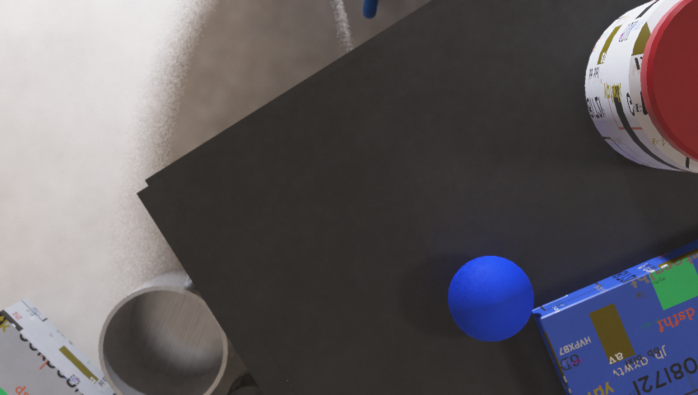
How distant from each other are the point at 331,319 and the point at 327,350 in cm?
1.6

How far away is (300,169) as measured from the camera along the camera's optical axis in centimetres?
63.6

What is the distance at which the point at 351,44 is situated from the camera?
3.006 ft

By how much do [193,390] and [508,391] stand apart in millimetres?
304

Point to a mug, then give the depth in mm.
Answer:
(164,341), 925 mm

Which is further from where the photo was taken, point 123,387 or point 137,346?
point 137,346

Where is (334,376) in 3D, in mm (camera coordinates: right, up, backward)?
(-7, -93, -641)

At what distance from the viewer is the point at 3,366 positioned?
86.0 centimetres

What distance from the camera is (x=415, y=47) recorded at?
0.632 meters

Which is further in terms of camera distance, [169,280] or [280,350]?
[169,280]

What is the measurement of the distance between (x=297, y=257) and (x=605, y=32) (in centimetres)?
19.4

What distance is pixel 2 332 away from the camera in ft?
2.817

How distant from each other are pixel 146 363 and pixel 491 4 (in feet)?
1.420

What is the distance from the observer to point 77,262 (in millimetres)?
926

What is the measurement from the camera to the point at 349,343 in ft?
2.101

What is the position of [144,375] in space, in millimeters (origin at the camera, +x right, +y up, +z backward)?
(-149, -130, -897)

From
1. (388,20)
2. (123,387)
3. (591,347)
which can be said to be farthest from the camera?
(388,20)

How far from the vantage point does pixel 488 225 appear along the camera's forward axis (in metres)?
0.637
